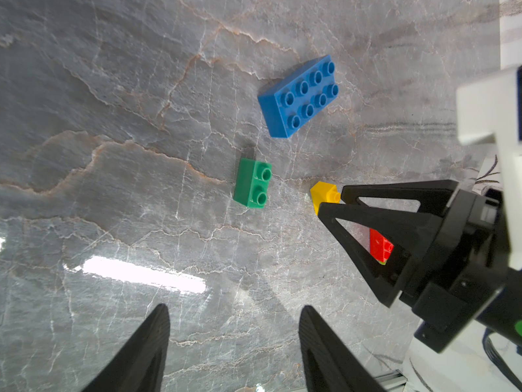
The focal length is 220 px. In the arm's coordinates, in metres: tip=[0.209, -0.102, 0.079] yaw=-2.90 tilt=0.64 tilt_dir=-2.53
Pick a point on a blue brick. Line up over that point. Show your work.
Blue brick: pixel (292, 102)
Going straight down, the gripper lands at: (173, 250)
Gap right in the picture ≈ 0.081 m
Gap up in the picture ≈ 0.092 m
Picture right, in the arm's axes = (cos(yaw), sin(yaw)) = (cos(-2.90), sin(-2.90)) = (-0.971, -0.239)
Picture up, in the arm's axes = (-sin(yaw), cos(yaw)) = (0.239, -0.971)
Move = gap right × picture right + gap up × picture up = 0.081 × (-0.971, -0.239) + 0.092 × (0.239, -0.971) = (-0.057, -0.109) m
New position = tip + move = (0.209, -0.102) + (-0.057, -0.109) = (0.152, -0.211) m
Distance to move = √((-0.057)² + (-0.109)²) = 0.123 m
Lined up already (within 0.02 m)? 0.123 ≥ 0.02, so no
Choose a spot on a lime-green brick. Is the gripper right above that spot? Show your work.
Lime-green brick: pixel (255, 171)
Going straight down, the gripper lands at: (173, 250)
Gap right in the picture ≈ 0.054 m
Gap up in the picture ≈ 0.048 m
Picture right, in the arm's axes = (cos(yaw), sin(yaw)) = (cos(-2.90), sin(-2.90)) = (-0.971, -0.239)
Picture up, in the arm's axes = (-sin(yaw), cos(yaw)) = (0.239, -0.971)
Move = gap right × picture right + gap up × picture up = 0.054 × (-0.971, -0.239) + 0.048 × (0.239, -0.971) = (-0.041, -0.060) m
New position = tip + move = (0.209, -0.102) + (-0.041, -0.060) = (0.168, -0.162) m
Distance to move = √((-0.041)² + (-0.060)²) = 0.073 m
Lined up (within 0.02 m)? 0.073 ≥ 0.02, so no
